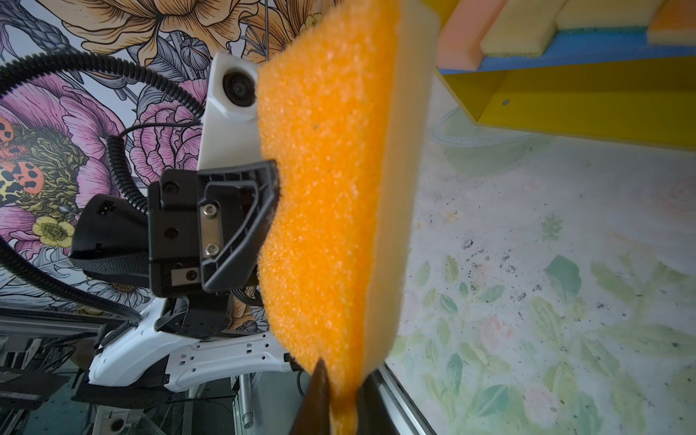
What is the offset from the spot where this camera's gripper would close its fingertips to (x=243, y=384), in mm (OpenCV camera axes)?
(-313, 409, 688)

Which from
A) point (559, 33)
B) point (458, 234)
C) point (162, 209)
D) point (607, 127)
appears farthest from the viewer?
point (458, 234)

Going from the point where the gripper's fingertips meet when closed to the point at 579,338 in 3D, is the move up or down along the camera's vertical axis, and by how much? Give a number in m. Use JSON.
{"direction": "down", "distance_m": 0.060}

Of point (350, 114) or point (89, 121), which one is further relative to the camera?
point (89, 121)

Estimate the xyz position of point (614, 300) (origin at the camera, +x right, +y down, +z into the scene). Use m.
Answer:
(0.288, 0.068, 0.256)

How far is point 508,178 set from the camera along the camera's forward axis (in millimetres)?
376

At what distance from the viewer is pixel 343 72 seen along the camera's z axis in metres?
0.056

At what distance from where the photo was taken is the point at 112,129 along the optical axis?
1.534 ft

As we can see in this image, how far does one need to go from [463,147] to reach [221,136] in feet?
1.432

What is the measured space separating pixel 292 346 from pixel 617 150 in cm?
41.9

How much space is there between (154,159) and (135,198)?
1.373ft

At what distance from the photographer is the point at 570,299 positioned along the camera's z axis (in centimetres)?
28.2

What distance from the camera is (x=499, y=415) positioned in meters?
0.299

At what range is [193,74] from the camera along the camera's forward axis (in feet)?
1.614

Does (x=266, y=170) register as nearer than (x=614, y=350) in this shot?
Yes

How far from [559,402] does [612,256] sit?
0.161 meters

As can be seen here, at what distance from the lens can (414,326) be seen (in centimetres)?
42.2

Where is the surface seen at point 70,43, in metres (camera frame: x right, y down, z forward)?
(-0.451, -0.293, 0.408)

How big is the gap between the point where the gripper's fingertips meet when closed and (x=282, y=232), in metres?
0.055

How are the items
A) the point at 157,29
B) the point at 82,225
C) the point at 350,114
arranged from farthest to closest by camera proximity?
the point at 157,29 → the point at 82,225 → the point at 350,114

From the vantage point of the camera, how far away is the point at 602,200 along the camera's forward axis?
287 mm

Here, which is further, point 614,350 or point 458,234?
point 458,234

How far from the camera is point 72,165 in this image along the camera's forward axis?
461mm

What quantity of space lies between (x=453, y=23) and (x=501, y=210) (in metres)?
0.251

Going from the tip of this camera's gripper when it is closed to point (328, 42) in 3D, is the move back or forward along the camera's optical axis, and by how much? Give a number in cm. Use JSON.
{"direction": "back", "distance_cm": 3.6}

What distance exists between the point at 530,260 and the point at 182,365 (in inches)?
21.40

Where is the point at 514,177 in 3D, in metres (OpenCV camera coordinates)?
(0.264, -0.076, 0.371)
